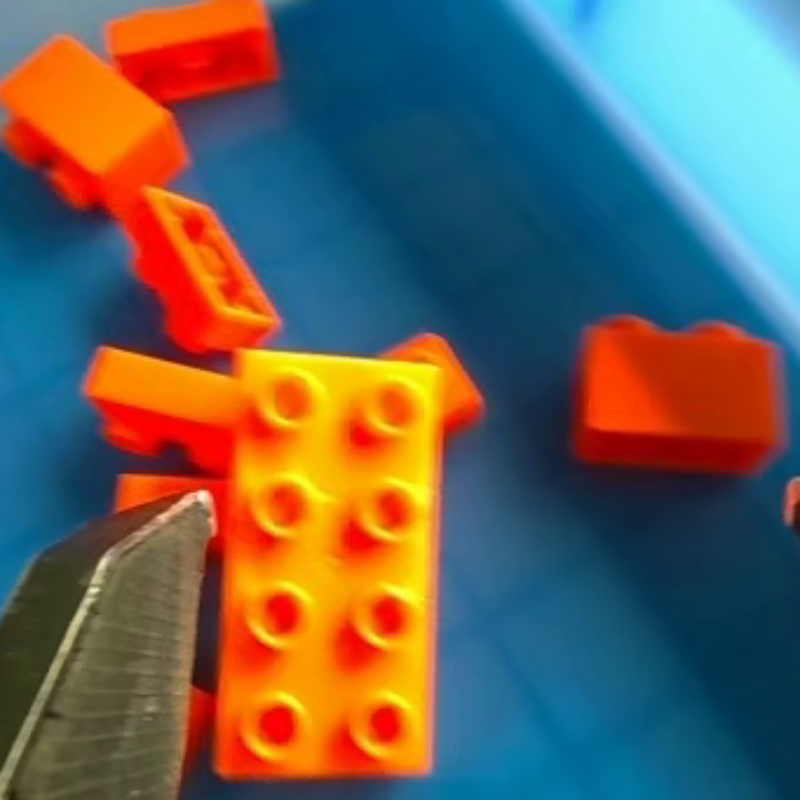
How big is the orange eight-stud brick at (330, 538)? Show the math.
Real size ≈ 6.3 cm
Opposite edges: (322, 778), (337, 356)
Size in the image = √((337 − 322)² + (778 − 356)²) = 422 px
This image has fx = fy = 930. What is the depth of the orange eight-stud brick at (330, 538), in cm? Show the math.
Depth = focal length × real size ÷ size in the image = 930 × 6.3 ÷ 422 = 13.9 cm
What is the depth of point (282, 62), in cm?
19.1
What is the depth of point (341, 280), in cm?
17.3
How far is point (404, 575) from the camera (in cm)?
13.7
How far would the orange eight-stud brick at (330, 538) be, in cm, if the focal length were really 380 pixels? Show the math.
Depth = focal length × real size ÷ size in the image = 380 × 6.3 ÷ 422 = 5.7 cm
